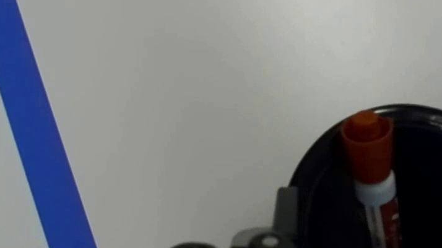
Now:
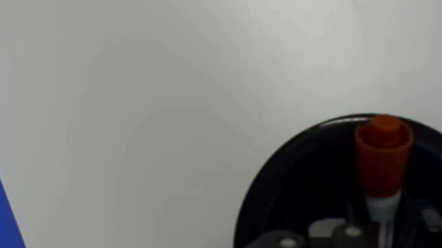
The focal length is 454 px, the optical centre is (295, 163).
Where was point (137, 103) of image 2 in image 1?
[192, 77]
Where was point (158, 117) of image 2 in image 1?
[211, 92]
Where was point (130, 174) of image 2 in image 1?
[181, 143]
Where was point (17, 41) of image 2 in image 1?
[81, 9]
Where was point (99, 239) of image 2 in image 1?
[151, 202]
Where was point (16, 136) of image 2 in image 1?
[77, 100]
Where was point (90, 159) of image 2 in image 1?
[145, 127]
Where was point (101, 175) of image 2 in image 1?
[154, 142]
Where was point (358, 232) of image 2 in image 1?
on the gripper
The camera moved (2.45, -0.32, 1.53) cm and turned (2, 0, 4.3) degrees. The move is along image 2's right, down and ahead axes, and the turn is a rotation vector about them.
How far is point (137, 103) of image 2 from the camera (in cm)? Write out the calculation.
Match in image 1: (192, 77)
Lens distortion: small
Without the rotation = (192, 77) rotated by (-2, 0, -4.3) degrees = (187, 101)
Shift in x = 187 - 137 = 50 px
Pixels from centre = 187 - 295 = -108 px
Depth = (focal length * move right - pixels from centre * move ahead) / shift = (454 * 2.45 - (-108) * 1.53) / 50 = (1112.3 - (-165.24)) / 50 = 1277.54 / 50 = 25.6 cm
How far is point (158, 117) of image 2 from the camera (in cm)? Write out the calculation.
Match in image 1: (211, 92)
Lens distortion: small
Without the rotation = (211, 92) rotated by (-2, 0, -4.3) degrees = (207, 115)
Shift in x = 207 - 158 = 49 px
Pixels from centre = 207 - 295 = -88 px
Depth = (focal length * move right - pixels from centre * move ahead) / shift = (454 * 2.45 - (-88) * 1.53) / 49 = (1112.3 - (-134.64)) / 49 = 1246.94 / 49 = 25.4 cm
